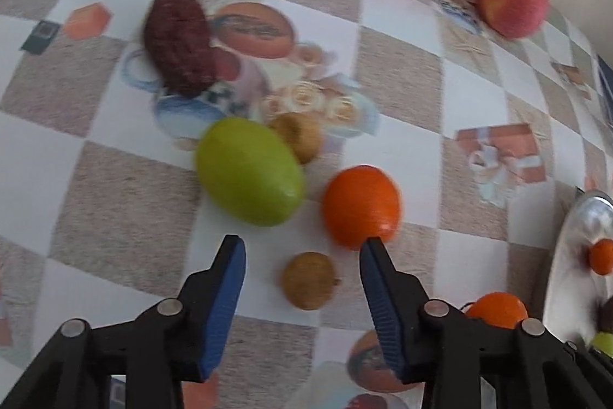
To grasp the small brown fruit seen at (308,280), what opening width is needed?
2.4 centimetres

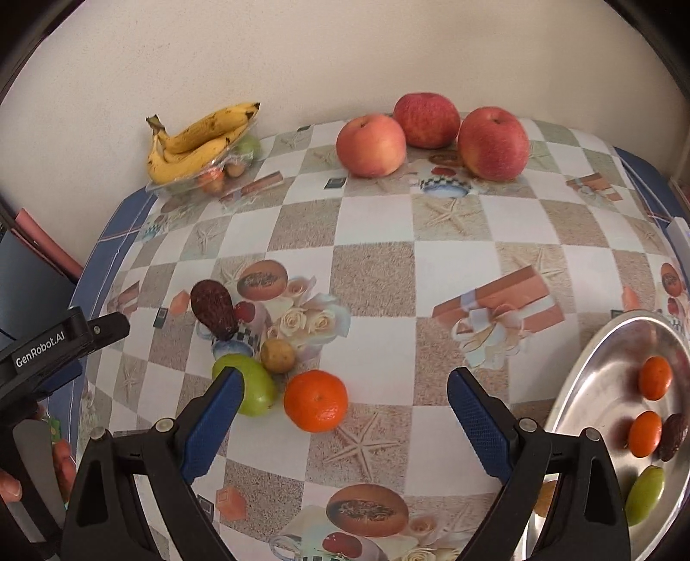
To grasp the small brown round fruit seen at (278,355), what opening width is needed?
2.5 centimetres

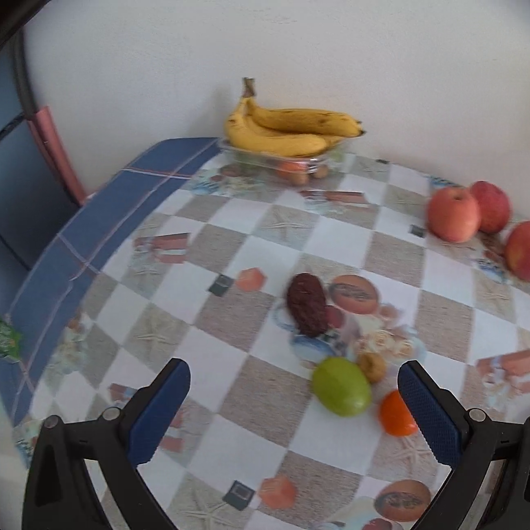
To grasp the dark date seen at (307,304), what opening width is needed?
3.4 centimetres

